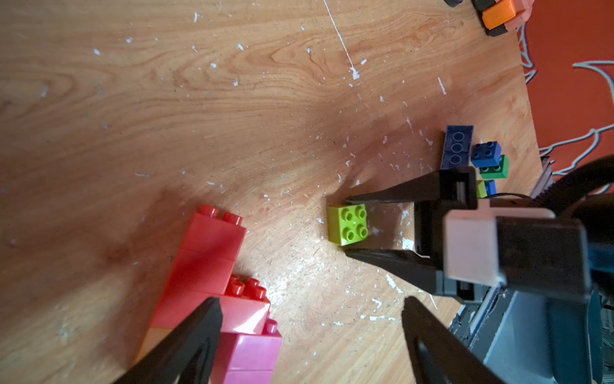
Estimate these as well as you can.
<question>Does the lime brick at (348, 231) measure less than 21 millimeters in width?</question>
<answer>No.</answer>
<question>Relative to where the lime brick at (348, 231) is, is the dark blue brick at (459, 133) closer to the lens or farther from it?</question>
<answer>Farther.</answer>
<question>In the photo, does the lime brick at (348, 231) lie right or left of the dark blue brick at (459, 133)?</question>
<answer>Left.</answer>
